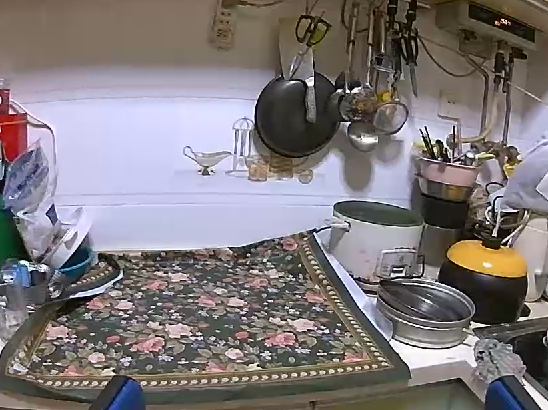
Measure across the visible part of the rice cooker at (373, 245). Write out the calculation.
Physical size ≈ 24.0 cm
Opposite edges: (327, 245), (419, 245)
Apparent size = 419 - 327 = 92 px
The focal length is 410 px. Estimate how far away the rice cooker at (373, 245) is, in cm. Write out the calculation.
Depth = focal length · physical size / apparent size = 410 · 24.0 / 92 = 107.0 cm
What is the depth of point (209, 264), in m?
1.113
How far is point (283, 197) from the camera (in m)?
1.148
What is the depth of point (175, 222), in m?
1.079
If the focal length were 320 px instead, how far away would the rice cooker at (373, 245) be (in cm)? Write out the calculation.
Depth = focal length · physical size / apparent size = 320 · 24.0 / 92 = 83.5 cm
